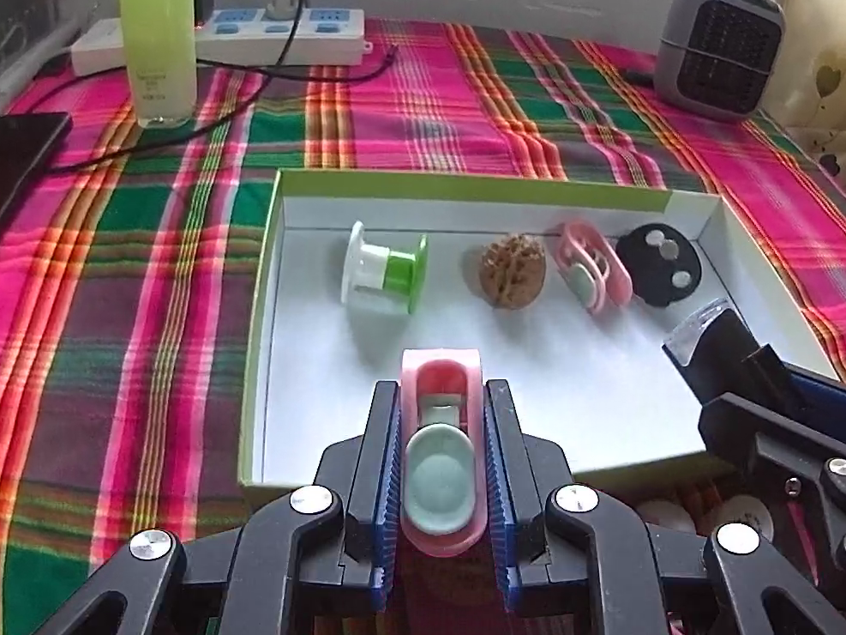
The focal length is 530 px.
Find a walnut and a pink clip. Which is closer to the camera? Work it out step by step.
Walnut: at (513, 262), depth ≈ 21.8 cm
Pink clip: at (579, 246), depth ≈ 24.6 cm
Depths: 21.8 < 24.6
Closer: walnut
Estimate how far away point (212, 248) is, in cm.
23.5
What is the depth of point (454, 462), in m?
0.106
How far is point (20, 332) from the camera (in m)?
0.183
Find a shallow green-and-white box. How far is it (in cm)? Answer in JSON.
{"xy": [594, 385], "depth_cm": 21.2}
